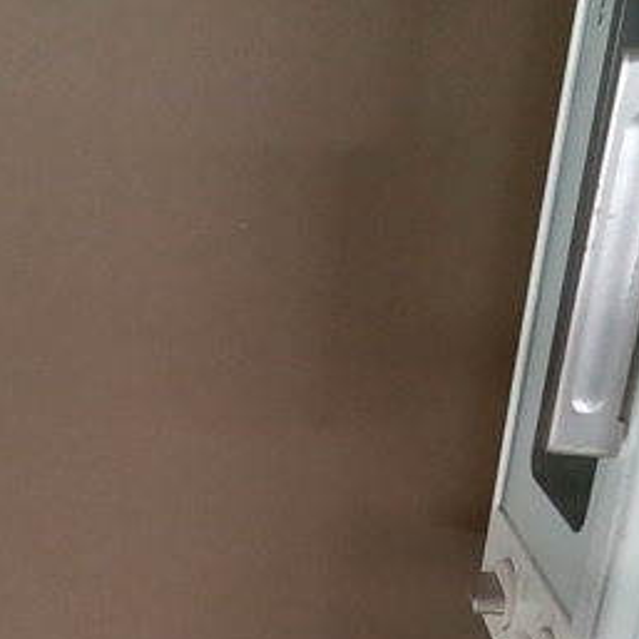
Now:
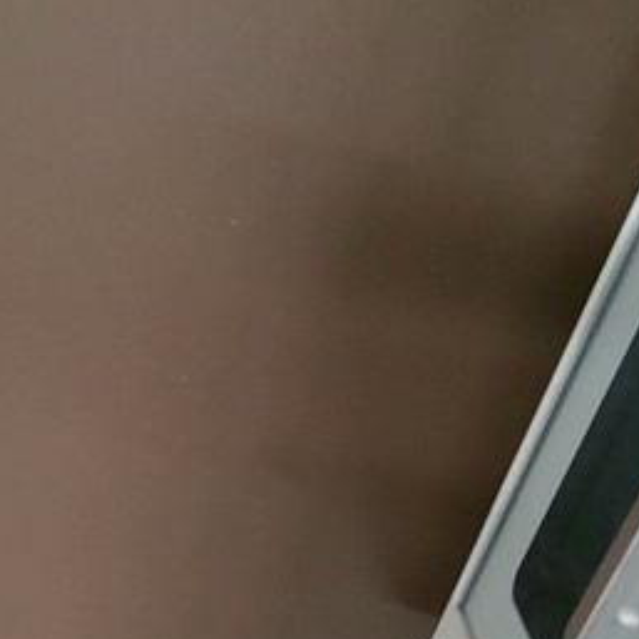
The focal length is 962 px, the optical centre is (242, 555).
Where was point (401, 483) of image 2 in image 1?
[428, 416]
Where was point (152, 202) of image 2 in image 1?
[176, 223]
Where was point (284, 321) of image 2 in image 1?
[300, 297]
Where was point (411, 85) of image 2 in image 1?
[357, 87]
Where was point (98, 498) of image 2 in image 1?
[178, 479]
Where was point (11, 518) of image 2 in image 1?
[111, 510]
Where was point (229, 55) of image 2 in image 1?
[213, 97]
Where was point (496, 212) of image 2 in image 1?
[450, 170]
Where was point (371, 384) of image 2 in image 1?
[383, 334]
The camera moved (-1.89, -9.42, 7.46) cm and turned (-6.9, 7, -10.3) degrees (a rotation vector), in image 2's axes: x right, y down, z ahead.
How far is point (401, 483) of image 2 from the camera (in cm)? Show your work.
Match in image 1: (428, 416)
Lens distortion: small
With the camera's turn undone = (428, 416) rotated by (6.9, -7, 10.3) degrees = (344, 325)
Disparity in y = 325 - 483 = -158 px
Pixels from centre = 325 - 555 = -230 px
Depth = (focal length × move down - pixels from centre × move ahead) / disparity = (962 × (-9.42) - (-230) × 7.46) / (-158) = (-9062.04 - (-1715.8)) / (-158) = -7346.24 / (-158) = 46.5 cm
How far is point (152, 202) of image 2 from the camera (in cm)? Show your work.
Match in image 1: (176, 223)
Lens distortion: small
With the camera's turn undone = (176, 223) rotated by (6.9, -7, 10.3) degrees = (126, 64)
Disparity in y = 64 - 202 = -138 px
Pixels from centre = 64 - 555 = -491 px
Depth = (focal length × move down - pixels from centre × move ahead) / disparity = (962 × (-9.42) - (-491) × 7.46) / (-138) = (-9062.04 - (-3662.86)) / (-138) = -5399.18 / (-138) = 39.1 cm
